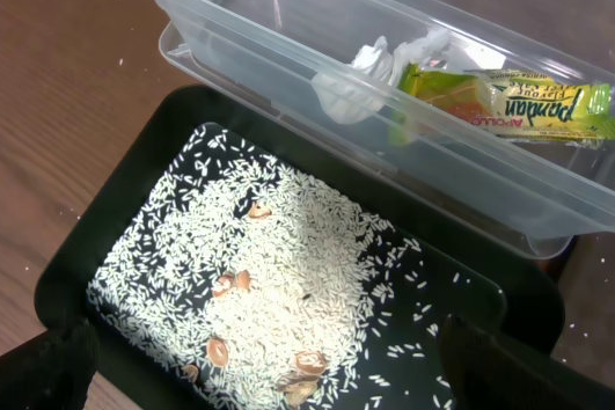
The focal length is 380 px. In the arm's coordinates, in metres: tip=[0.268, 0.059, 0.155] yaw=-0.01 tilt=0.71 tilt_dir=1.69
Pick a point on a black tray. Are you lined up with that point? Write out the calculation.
Black tray: pixel (123, 178)
Spot straight below the gripper: (289, 312)
Gap right in the picture ≈ -0.112 m
Gap up in the picture ≈ 0.088 m
Picture right, in the arm's axes = (cos(yaw), sin(yaw)) = (cos(-0.01), sin(-0.01)) = (1.000, -0.010)
Picture up, in the arm's axes = (-sin(yaw), cos(yaw)) = (0.010, 1.000)
Move = gap right · picture right + gap up · picture up = -0.112 · (1.000, -0.010) + 0.088 · (0.010, 1.000) = (-0.111, 0.089) m
New position = tip + move = (0.268, 0.059) + (-0.111, 0.089) = (0.157, 0.148) m
Length of the move = √((-0.111)² + 0.089²) = 0.142 m
Lined up (within 0.02 m)? 0.142 ≥ 0.02, so no
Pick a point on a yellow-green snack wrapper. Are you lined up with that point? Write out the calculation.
Yellow-green snack wrapper: pixel (505, 103)
Spot straight below the gripper: (289, 312)
Gap right in the picture ≈ 0.147 m
Gap up in the picture ≈ 0.136 m
Picture right, in the arm's axes = (cos(yaw), sin(yaw)) = (cos(-0.01), sin(-0.01)) = (1.000, -0.010)
Picture up, in the arm's axes = (-sin(yaw), cos(yaw)) = (0.010, 1.000)
Move = gap right · picture right + gap up · picture up = 0.147 · (1.000, -0.010) + 0.136 · (0.010, 1.000) = (0.148, 0.135) m
New position = tip + move = (0.268, 0.059) + (0.148, 0.135) = (0.416, 0.194) m
Length of the move = √(0.148² + 0.135²) = 0.200 m
Lined up (within 0.02 m)? 0.200 ≥ 0.02, so no
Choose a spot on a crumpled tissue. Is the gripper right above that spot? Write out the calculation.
Crumpled tissue: pixel (351, 90)
Spot straight below the gripper: (289, 312)
Gap right in the picture ≈ 0.037 m
Gap up in the picture ≈ 0.111 m
Picture right, in the arm's axes = (cos(yaw), sin(yaw)) = (cos(-0.01), sin(-0.01)) = (1.000, -0.010)
Picture up, in the arm's axes = (-sin(yaw), cos(yaw)) = (0.010, 1.000)
Move = gap right · picture right + gap up · picture up = 0.037 · (1.000, -0.010) + 0.111 · (0.010, 1.000) = (0.038, 0.111) m
New position = tip + move = (0.268, 0.059) + (0.038, 0.111) = (0.306, 0.170) m
Length of the move = √(0.038² + 0.111²) = 0.117 m
Lined up (within 0.02 m)? 0.117 ≥ 0.02, so no
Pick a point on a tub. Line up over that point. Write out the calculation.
Tub: pixel (273, 63)
Spot straight below the gripper: (289, 312)
Gap right in the picture ≈ -0.004 m
Gap up in the picture ≈ 0.142 m
Picture right, in the arm's axes = (cos(yaw), sin(yaw)) = (cos(-0.01), sin(-0.01)) = (1.000, -0.010)
Picture up, in the arm's axes = (-sin(yaw), cos(yaw)) = (0.010, 1.000)
Move = gap right · picture right + gap up · picture up = -0.004 · (1.000, -0.010) + 0.142 · (0.010, 1.000) = (-0.003, 0.142) m
New position = tip + move = (0.268, 0.059) + (-0.003, 0.142) = (0.265, 0.201) m
Length of the move = √((-0.003)² + 0.142²) = 0.142 m
Lined up before the move (within 0.02 m)? 0.142 ≥ 0.02, so no
